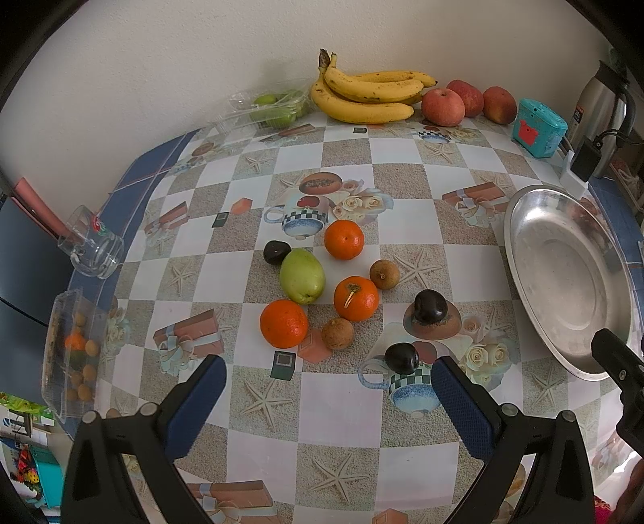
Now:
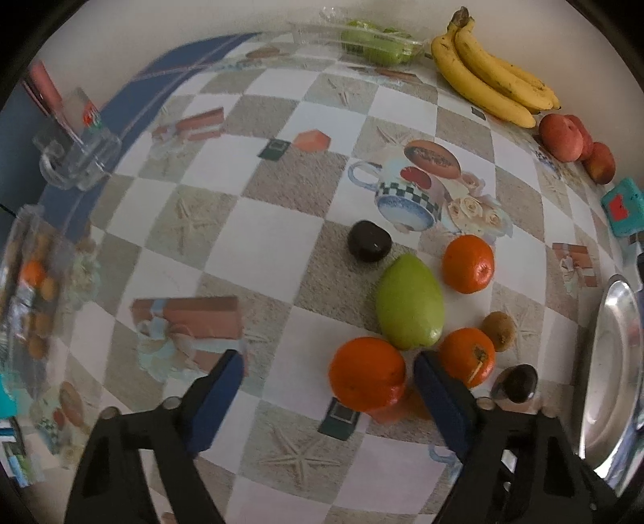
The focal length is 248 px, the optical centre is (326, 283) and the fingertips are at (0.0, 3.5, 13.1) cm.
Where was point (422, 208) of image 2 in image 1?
[313, 220]
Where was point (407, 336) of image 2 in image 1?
[295, 291]
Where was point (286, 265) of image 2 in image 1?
[236, 282]
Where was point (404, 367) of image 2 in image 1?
[302, 312]
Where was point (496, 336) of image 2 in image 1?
[375, 276]
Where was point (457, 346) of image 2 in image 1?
[339, 289]
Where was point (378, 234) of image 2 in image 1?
[279, 245]
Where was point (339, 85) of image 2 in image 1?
[253, 159]
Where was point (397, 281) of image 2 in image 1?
[284, 264]
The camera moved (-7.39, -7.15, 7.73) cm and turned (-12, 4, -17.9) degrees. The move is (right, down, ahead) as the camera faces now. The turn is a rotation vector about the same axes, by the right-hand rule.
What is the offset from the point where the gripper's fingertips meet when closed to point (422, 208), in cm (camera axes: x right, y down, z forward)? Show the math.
Same point in image 1: (313, 220)
Lens distortion: too large to triangulate
Depth by eye ≈ 17.1 cm
Right of the camera ≈ 7.2 cm
Down from the camera ≈ -5.7 cm
Offset = (right, down, depth) - fingertips = (7.2, -5.7, 17.1) - (0.0, 3.5, 13.1) = (7.2, -9.2, 4.0) cm
Between the fingers? no
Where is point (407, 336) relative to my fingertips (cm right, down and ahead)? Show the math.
Same point in image 1: (295, 291)
Lens distortion: small
With the camera's turn undone = (295, 291) rotated by (12, -4, 17.9) degrees = (284, 226)
Shift in x = 284 - 407 = -123 px
Pixels from centre = 284 - 326 = -42 px
Depth = (focal length · move right - pixels from centre · move ahead) / shift = (248 · (-7.39) - (-42) · 7.73) / (-123) = (-1832.72 - (-324.66)) / (-123) = -1508.06 / (-123) = 12.3 cm
Right of the camera ≈ 4.2 cm
Down from the camera ≈ 2.8 cm
Offset = (right, down, depth) - fingertips = (4.2, 2.8, 12.3) - (0.0, 3.5, 13.1) = (4.2, -0.7, -0.8) cm
Between the fingers? maybe
